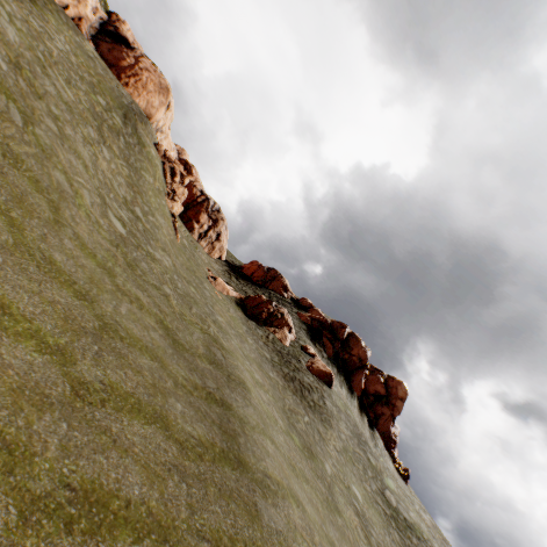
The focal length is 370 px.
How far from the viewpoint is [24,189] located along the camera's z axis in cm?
1235

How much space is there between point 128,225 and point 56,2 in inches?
1084

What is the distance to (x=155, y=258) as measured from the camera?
21353 millimetres

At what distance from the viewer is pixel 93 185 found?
62.4 feet

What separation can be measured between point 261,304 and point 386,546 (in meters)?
21.8

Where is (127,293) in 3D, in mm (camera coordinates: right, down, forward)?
(-5606, 808, 14714)

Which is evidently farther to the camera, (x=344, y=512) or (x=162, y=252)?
(x=162, y=252)

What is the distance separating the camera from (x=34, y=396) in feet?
23.5

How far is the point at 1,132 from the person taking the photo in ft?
42.8

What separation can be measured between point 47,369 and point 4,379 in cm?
114

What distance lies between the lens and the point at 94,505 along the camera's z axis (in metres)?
6.37

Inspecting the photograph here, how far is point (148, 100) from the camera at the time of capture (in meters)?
42.7

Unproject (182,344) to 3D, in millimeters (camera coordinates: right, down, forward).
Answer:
(-3782, 3035, 15845)

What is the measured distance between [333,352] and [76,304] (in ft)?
108

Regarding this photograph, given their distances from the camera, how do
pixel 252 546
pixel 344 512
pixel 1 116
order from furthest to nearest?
1. pixel 344 512
2. pixel 1 116
3. pixel 252 546

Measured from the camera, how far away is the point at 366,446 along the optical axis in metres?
29.7

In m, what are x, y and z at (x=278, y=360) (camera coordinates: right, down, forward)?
(0.43, 6.99, 29.30)

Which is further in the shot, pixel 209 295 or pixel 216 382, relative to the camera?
pixel 209 295

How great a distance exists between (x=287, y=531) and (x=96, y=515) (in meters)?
5.86

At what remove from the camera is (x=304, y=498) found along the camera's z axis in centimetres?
1370

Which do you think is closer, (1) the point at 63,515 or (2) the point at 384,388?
(1) the point at 63,515

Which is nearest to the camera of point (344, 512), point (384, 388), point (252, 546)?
point (252, 546)

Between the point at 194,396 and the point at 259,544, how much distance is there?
5193 mm
